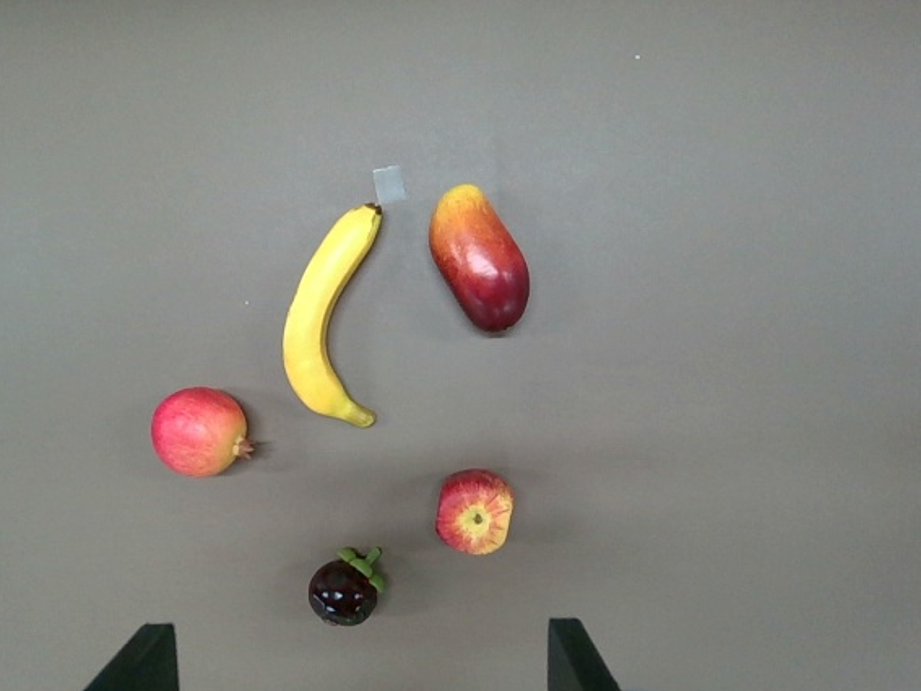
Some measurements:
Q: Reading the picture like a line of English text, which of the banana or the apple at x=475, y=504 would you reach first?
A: the banana
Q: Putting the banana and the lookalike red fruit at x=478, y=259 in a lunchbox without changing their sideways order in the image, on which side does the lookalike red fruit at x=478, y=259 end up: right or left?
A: right
